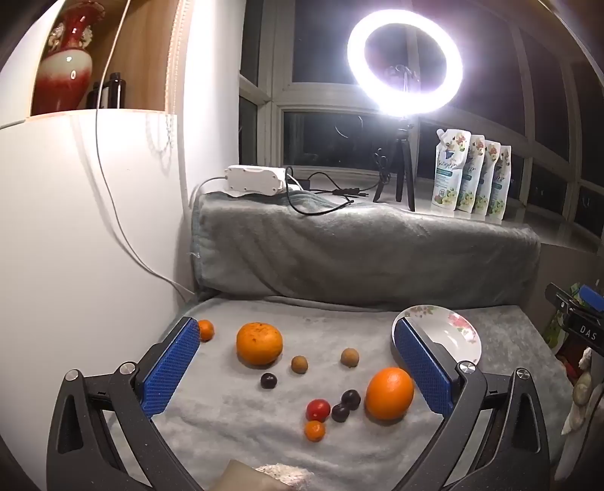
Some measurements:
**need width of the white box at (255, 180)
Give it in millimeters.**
54

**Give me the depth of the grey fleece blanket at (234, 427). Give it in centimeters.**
22.1

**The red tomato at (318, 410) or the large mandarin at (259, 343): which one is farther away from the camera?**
large mandarin

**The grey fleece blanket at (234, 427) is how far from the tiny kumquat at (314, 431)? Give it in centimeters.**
10.0

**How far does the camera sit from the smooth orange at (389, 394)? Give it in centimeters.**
22.3

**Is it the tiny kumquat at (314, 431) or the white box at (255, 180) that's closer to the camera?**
tiny kumquat

